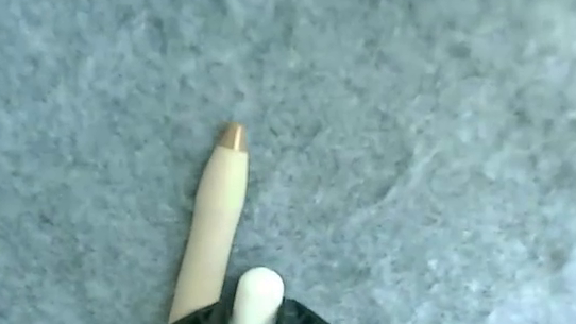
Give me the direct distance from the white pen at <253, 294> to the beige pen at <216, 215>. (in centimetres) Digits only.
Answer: 2.2
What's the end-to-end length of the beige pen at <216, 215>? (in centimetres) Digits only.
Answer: 4.5
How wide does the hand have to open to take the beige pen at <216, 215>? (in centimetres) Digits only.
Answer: 1.0
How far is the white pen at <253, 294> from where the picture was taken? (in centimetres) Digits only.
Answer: 11.5
